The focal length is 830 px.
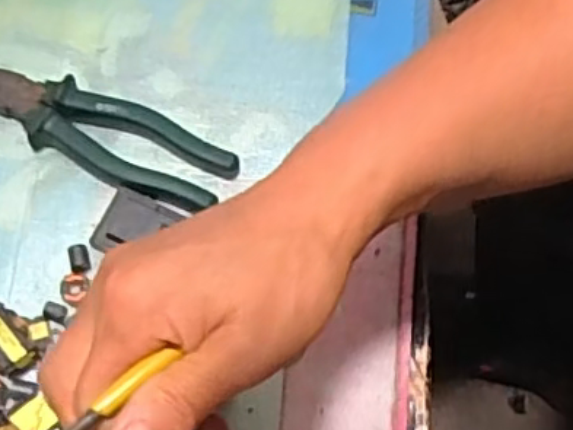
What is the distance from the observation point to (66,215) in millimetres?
525

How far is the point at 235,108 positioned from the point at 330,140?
0.250 metres

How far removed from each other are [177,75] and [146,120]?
0.045m

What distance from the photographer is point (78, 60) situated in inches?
22.37

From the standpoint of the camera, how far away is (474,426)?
77.1 cm

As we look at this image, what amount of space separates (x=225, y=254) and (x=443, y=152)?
0.093 m

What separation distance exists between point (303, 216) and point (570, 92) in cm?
11.8

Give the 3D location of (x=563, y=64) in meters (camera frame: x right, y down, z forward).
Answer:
(0.104, -0.056, 0.325)

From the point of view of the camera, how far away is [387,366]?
0.501 metres

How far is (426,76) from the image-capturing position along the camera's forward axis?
1.046ft

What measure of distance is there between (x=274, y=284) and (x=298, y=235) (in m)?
0.021

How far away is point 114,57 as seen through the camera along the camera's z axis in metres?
0.566

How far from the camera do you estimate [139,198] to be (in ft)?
1.689

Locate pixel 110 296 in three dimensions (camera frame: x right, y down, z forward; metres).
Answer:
(-0.059, 0.027, 0.272)

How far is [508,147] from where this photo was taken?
32.7cm

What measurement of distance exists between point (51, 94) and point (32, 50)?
0.169 feet

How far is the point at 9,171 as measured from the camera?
0.535 m

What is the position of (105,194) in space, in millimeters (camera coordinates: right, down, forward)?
(-117, -13, 530)
